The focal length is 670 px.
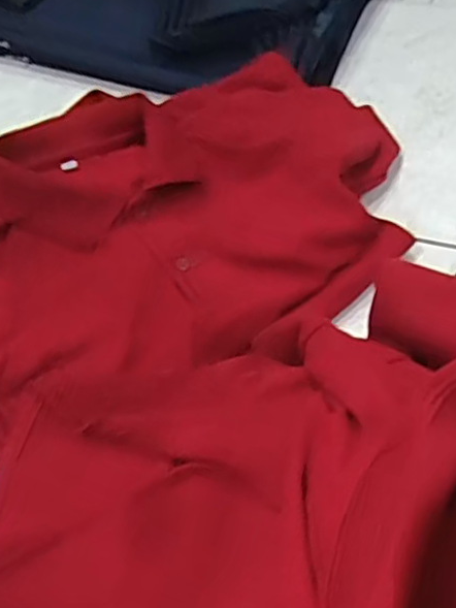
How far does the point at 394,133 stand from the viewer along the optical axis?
2.332 feet

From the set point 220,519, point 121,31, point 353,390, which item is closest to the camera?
point 220,519

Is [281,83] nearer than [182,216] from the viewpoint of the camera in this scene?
No

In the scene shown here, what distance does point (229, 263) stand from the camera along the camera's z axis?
1.862ft

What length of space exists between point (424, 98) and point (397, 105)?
3.5 centimetres

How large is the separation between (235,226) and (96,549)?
35.6 cm

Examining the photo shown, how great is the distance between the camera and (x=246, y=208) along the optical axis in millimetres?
587

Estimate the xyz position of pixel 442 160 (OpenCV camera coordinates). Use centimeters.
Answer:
(22.2, -14.8, 68.6)

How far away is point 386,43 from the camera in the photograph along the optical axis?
2.695 ft

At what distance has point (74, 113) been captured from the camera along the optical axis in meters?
0.605

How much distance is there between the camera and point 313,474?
279 mm

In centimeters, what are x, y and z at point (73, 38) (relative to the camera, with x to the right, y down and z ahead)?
(-18.6, -32.0, 83.2)

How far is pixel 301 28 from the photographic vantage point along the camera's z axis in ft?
2.465

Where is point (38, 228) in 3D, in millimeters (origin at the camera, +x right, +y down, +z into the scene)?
(-156, -62, 563)

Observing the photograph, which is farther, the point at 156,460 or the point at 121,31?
the point at 121,31

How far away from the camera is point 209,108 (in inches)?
25.85

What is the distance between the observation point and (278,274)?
569 millimetres

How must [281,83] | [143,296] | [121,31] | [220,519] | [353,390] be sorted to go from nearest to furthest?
[220,519], [353,390], [143,296], [281,83], [121,31]

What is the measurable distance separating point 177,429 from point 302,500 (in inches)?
2.49

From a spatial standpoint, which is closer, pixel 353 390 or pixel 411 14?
pixel 353 390

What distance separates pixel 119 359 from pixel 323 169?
0.845ft

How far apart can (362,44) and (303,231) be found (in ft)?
1.178

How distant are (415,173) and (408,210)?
56mm
